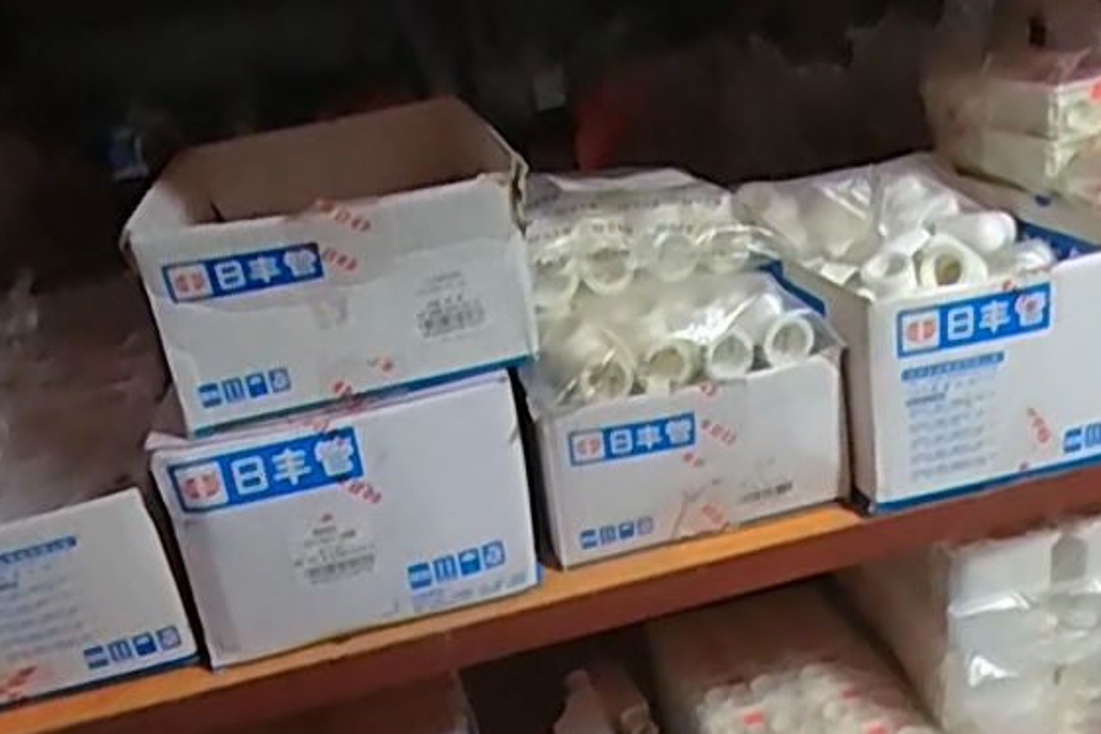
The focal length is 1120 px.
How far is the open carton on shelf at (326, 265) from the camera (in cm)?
70.9
